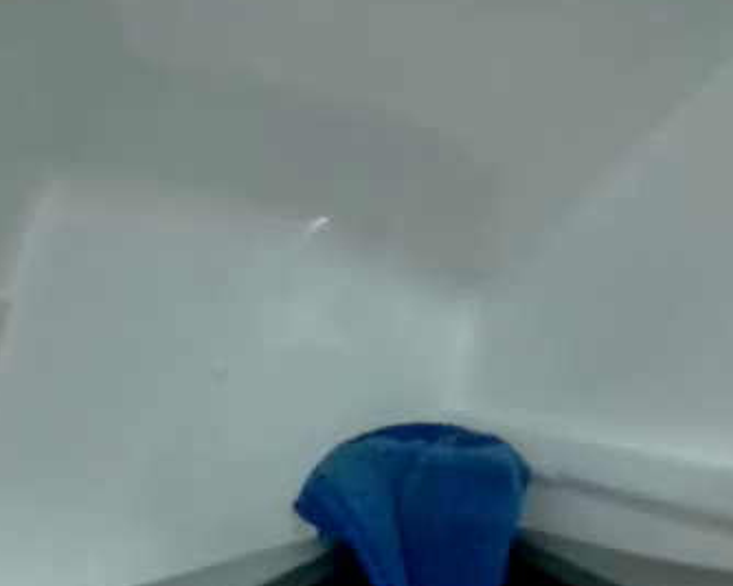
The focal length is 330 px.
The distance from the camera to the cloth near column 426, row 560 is 7.2 centimetres.
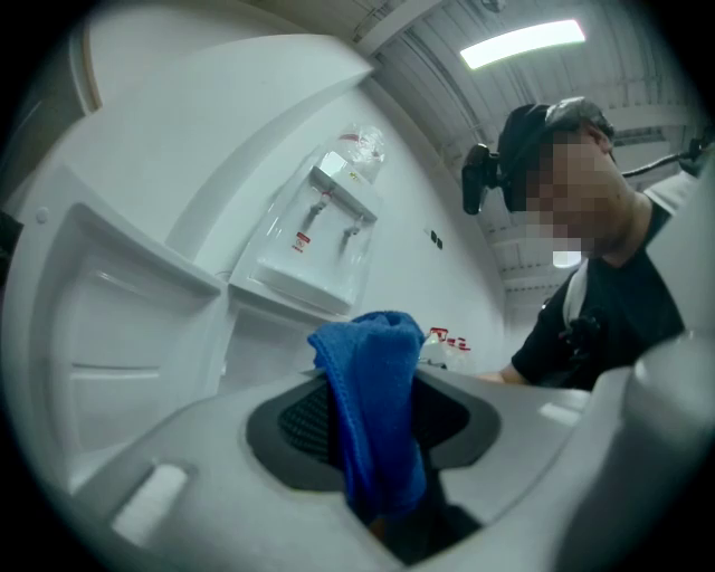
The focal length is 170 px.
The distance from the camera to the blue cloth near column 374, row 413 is 7.5 centimetres.
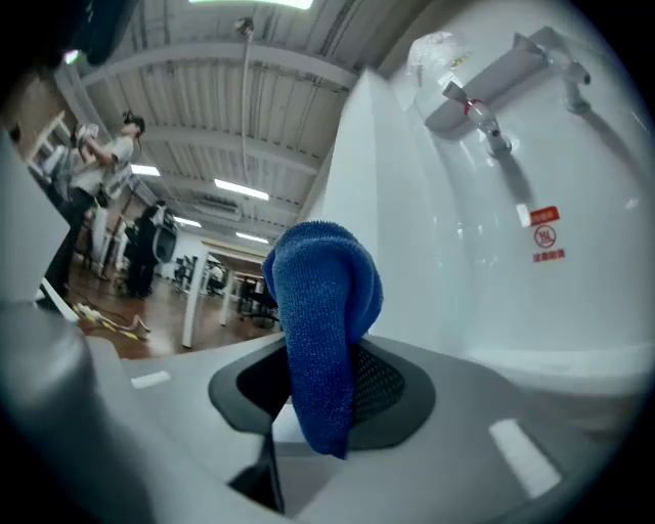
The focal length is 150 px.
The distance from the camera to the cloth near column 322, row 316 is 7.0 centimetres.
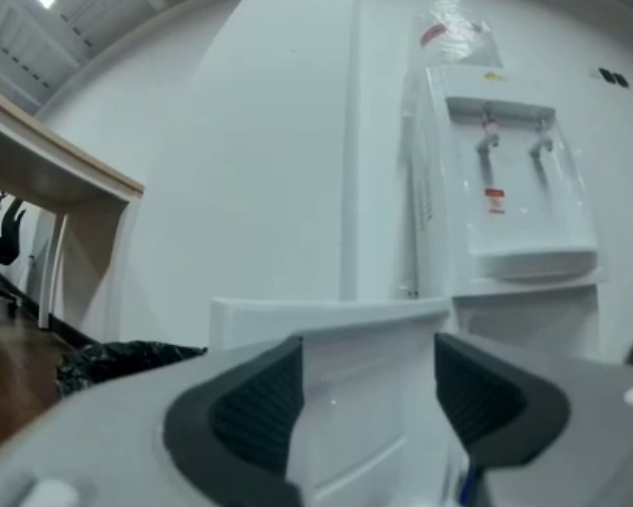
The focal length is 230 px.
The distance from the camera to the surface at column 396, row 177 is 61.2 centimetres.
